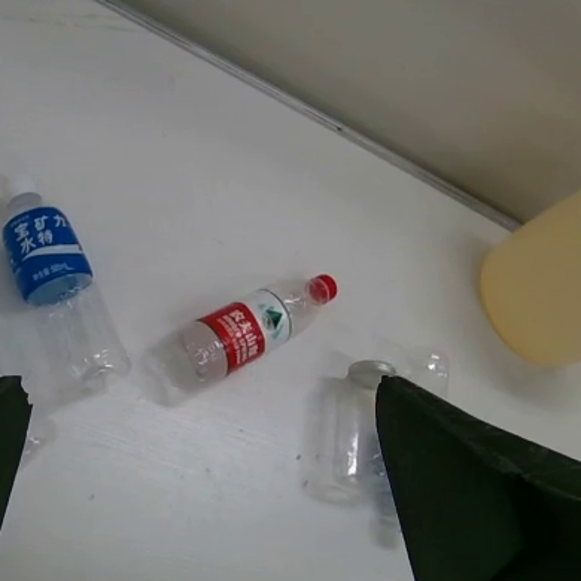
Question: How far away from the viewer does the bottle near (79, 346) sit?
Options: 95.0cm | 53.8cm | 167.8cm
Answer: 53.8cm

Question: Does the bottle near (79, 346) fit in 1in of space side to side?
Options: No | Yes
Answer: No

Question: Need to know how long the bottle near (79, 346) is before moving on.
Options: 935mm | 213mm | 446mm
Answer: 213mm

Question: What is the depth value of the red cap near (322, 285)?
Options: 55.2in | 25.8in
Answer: 25.8in

